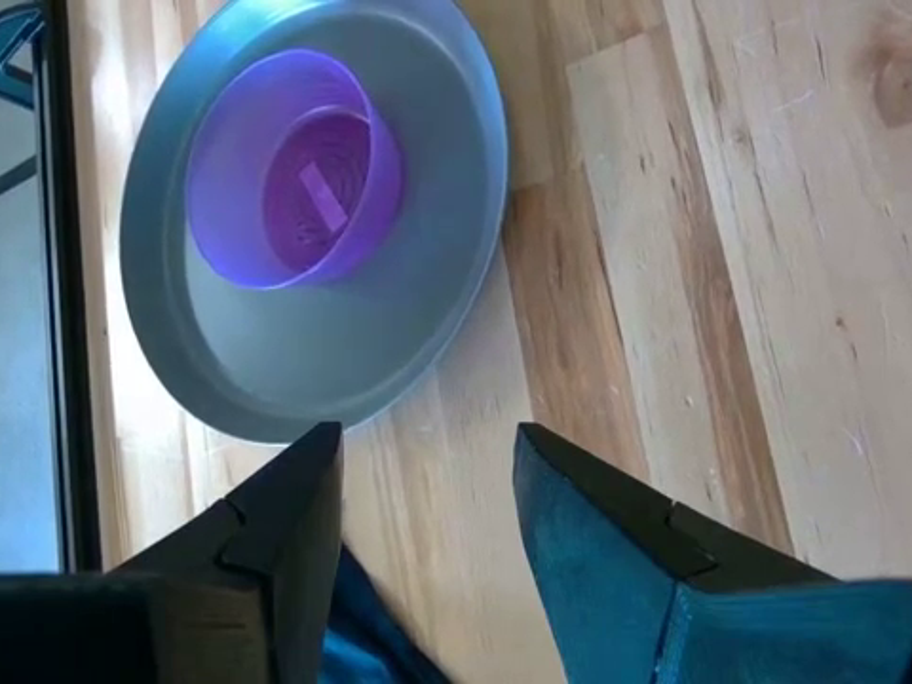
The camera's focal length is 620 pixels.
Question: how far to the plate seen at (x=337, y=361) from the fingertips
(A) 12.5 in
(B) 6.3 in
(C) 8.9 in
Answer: C

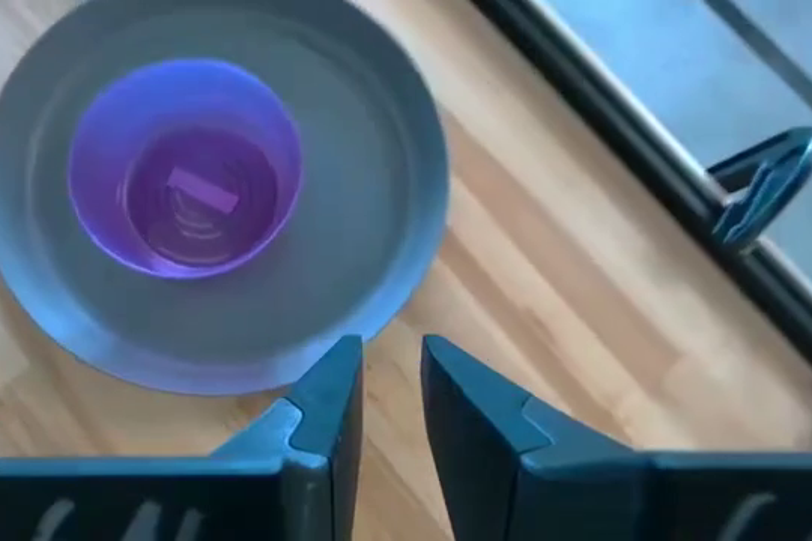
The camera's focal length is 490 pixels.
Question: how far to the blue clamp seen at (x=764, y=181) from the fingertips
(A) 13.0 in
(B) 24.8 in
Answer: A

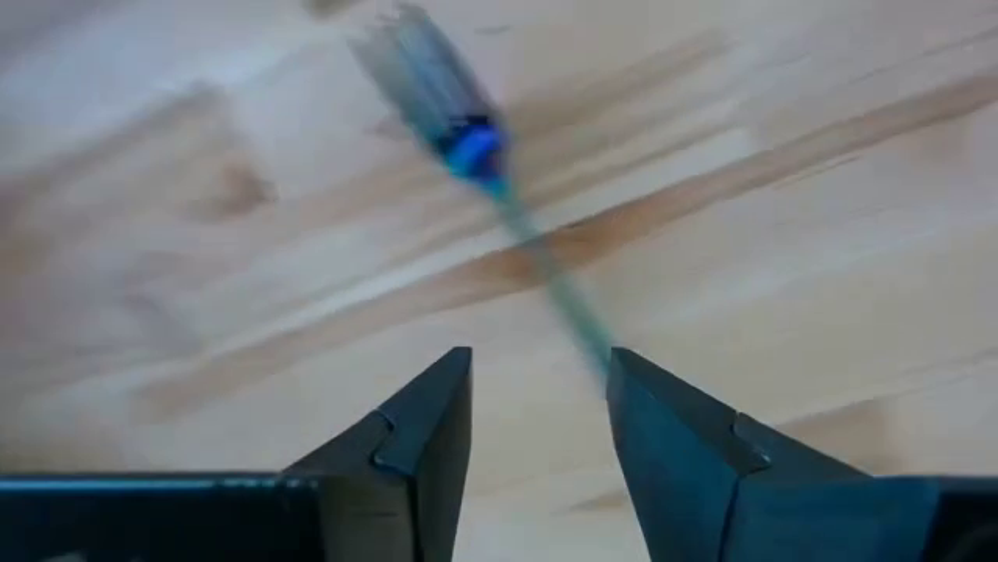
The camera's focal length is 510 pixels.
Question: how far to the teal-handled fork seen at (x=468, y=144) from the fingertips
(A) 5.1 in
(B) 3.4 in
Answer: B

